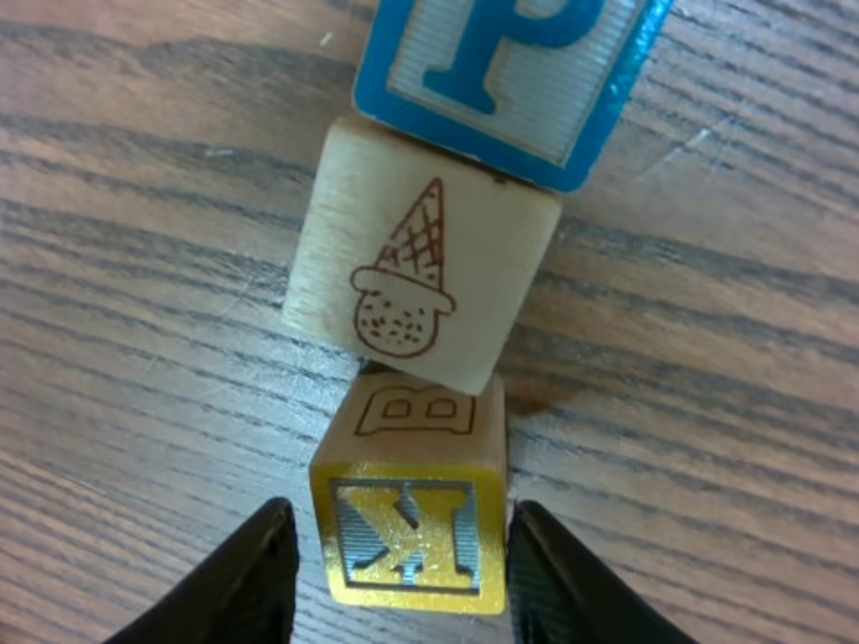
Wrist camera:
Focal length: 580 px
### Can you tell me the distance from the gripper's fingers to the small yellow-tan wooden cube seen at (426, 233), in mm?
51 millimeters

